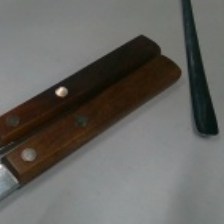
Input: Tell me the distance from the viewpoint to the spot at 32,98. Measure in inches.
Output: 6.0 inches.
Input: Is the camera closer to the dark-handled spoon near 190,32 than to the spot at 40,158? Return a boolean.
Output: False
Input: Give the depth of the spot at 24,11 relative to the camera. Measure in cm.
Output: 20.6 centimeters.
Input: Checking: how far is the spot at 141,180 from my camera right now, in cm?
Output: 14.4 centimeters.
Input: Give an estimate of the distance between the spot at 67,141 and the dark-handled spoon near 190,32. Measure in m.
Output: 0.110 meters.
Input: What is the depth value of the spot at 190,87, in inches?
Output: 7.1 inches.
